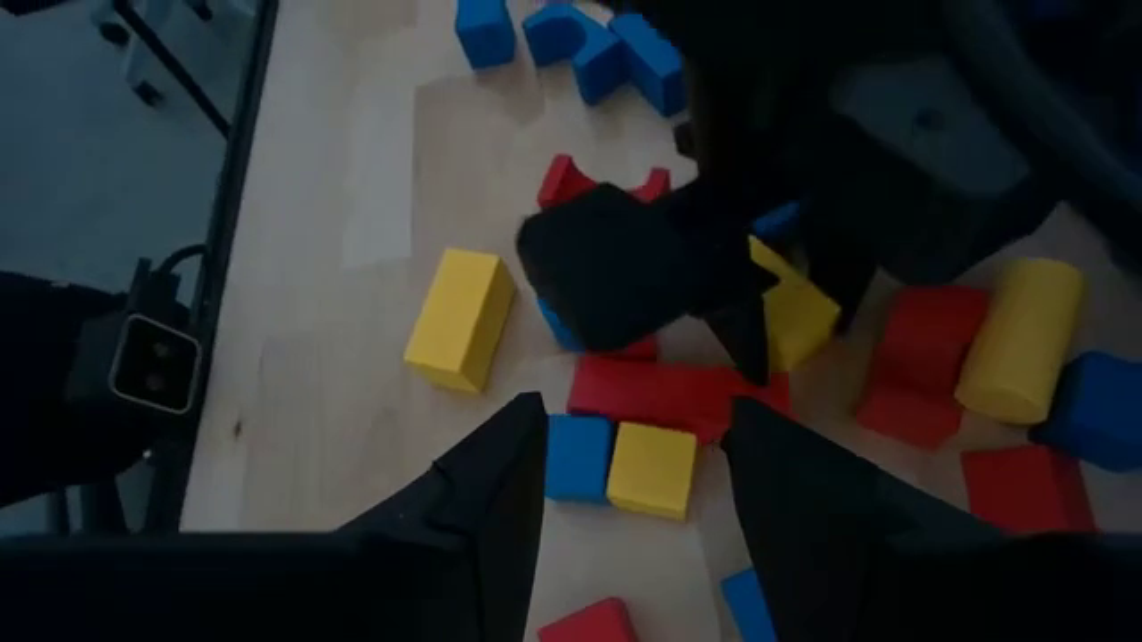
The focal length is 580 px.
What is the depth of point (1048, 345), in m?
0.21
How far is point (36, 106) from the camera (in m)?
1.71
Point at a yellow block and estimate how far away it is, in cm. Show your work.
Pixel: (650, 469)
Edges: (646, 513), (661, 429)
Span in the image = √((661 − 646)² + (513 − 429)²) = 85 px
True span ≈ 3.2 cm
Depth = focal length × true span ÷ span in the image = 580 × 3.2 ÷ 85 = 21.8 cm
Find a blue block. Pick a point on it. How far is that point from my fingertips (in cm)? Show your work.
Where the fingertips would meet: at (632, 420), depth ≈ 10.9 cm
Blue block: at (577, 453), depth ≈ 22.6 cm
Ahead = object depth − fingertip depth = 22.6 − 10.9 = 11.7 cm
Right of the fingertips ≈ -1.0 cm
Down from the fingertips ≈ 3.3 cm
Total distance = √(ahead² + right² + down²) = √(11.7² + (-1.0)² + 3.3²) = 12.2 cm
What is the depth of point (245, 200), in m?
0.37
